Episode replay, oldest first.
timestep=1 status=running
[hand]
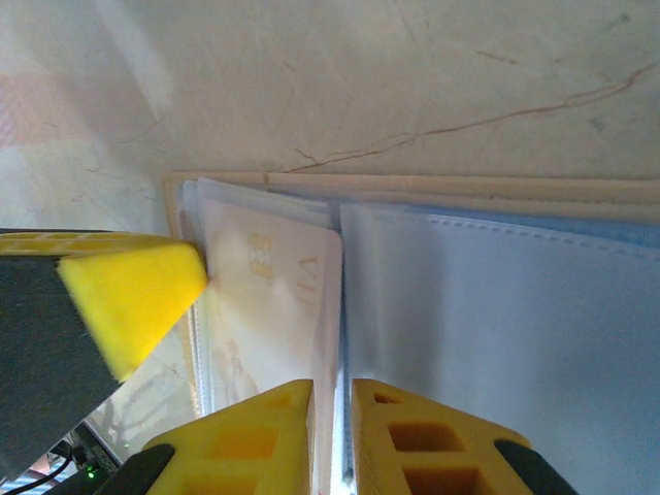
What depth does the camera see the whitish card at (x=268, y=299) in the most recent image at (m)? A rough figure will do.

Around 0.12 m.

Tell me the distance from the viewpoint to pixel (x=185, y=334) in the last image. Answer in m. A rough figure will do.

Around 0.17 m.

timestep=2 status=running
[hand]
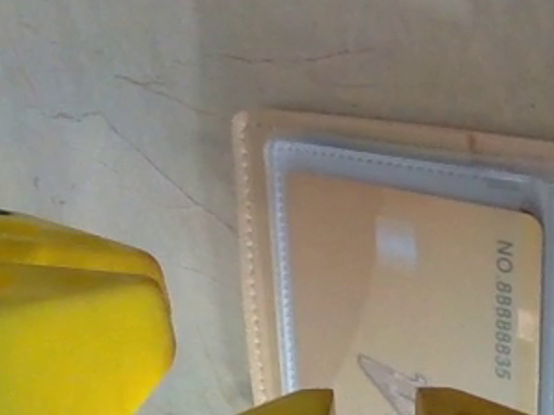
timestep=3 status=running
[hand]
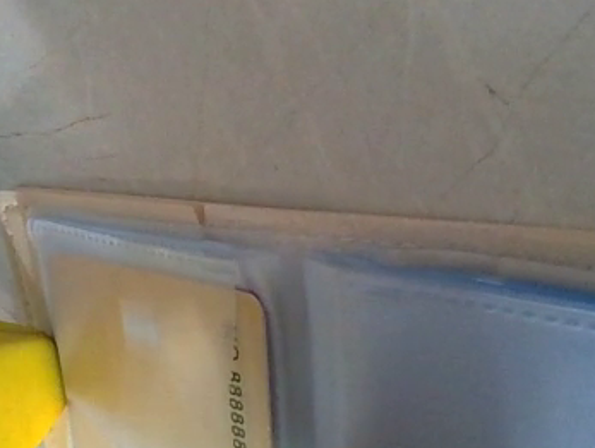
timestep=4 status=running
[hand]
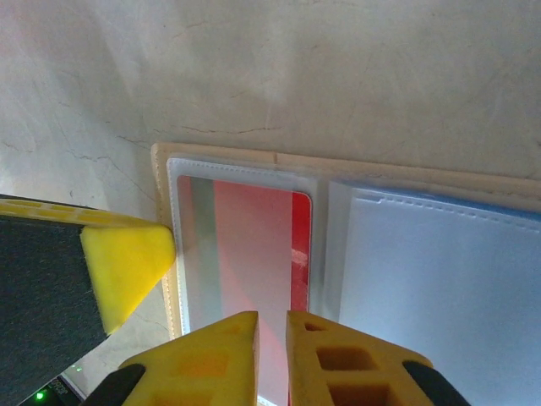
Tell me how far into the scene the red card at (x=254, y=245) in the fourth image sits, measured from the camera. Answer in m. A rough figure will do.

Around 0.12 m.

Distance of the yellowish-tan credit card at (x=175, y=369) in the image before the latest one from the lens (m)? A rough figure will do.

Around 0.11 m.

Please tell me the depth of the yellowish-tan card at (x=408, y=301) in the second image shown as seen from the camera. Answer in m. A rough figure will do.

Around 0.14 m.

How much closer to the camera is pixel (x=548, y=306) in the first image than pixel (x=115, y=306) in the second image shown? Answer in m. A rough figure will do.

0.04 m.

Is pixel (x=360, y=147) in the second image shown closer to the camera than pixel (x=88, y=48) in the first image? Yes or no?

Yes.

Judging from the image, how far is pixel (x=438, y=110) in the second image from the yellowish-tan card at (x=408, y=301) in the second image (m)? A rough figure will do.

Around 0.04 m.

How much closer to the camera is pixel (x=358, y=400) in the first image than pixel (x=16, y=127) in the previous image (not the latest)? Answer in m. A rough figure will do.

0.05 m.

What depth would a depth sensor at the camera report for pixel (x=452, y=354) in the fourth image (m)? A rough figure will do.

Around 0.08 m.

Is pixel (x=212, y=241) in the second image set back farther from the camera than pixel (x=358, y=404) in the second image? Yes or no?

Yes.

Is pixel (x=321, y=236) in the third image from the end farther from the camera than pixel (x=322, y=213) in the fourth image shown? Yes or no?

Yes.

